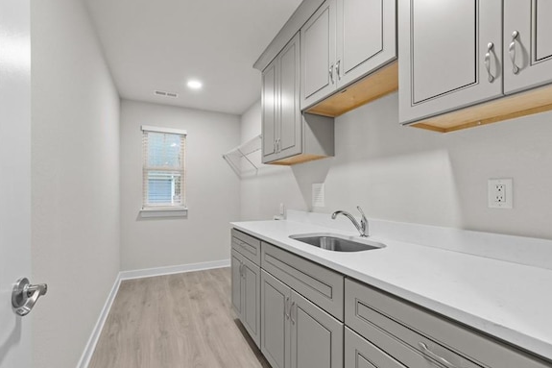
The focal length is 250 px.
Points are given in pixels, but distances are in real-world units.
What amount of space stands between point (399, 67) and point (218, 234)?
3.59m

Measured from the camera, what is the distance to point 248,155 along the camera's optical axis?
12.7 feet

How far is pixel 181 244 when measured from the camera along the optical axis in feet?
12.6

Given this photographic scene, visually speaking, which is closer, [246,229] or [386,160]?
[386,160]

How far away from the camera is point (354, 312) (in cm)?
96

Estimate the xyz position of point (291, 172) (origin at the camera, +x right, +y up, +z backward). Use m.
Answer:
(0.16, 0.12, -2.71)

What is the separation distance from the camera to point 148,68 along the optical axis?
2.71 m

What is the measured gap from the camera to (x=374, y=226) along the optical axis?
1.64 meters

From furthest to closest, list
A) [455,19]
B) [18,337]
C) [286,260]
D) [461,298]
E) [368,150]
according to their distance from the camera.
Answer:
[368,150], [286,260], [455,19], [461,298], [18,337]

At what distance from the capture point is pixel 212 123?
13.5ft

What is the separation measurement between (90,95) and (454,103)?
2388 millimetres

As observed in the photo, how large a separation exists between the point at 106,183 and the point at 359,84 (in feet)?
8.28

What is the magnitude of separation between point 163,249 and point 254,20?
10.7 feet

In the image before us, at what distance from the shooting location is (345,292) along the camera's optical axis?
1.01 m

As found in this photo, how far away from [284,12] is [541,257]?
6.86ft

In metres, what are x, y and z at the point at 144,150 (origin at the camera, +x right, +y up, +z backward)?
(-1.98, 0.50, -3.67)

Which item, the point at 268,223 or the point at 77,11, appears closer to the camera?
the point at 77,11

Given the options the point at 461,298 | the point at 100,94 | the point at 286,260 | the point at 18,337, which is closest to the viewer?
the point at 18,337

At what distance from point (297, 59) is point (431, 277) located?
1.72m

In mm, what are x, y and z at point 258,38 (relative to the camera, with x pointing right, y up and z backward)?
(-162, 1296, -2261)

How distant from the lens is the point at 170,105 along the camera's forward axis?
3815 mm

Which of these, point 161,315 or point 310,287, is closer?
point 310,287

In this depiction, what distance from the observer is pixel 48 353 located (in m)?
1.12
